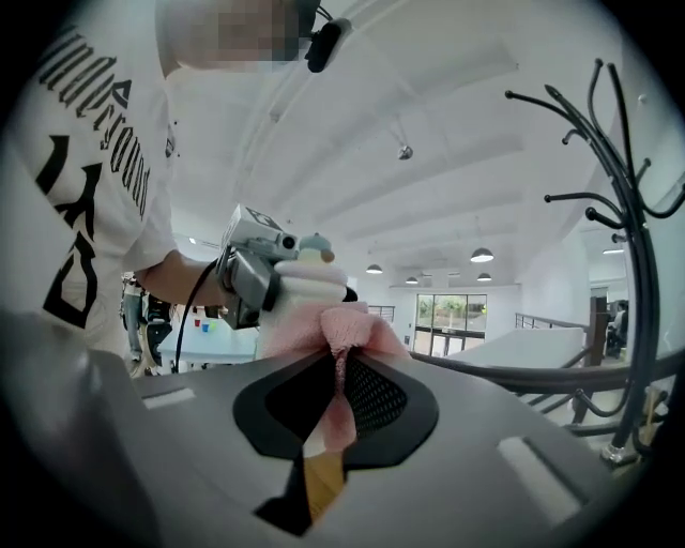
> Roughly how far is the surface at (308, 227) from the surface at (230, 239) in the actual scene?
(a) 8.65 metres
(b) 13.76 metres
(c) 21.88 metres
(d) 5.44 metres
d
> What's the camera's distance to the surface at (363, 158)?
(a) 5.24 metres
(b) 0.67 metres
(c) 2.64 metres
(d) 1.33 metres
c
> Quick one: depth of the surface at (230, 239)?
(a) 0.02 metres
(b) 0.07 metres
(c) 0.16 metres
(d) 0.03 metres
c
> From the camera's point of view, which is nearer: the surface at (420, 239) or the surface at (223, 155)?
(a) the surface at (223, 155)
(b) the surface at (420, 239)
a
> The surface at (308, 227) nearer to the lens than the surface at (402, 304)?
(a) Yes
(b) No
a
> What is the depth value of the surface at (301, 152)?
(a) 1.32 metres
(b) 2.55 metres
b
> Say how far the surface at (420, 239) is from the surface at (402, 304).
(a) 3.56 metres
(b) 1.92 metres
a
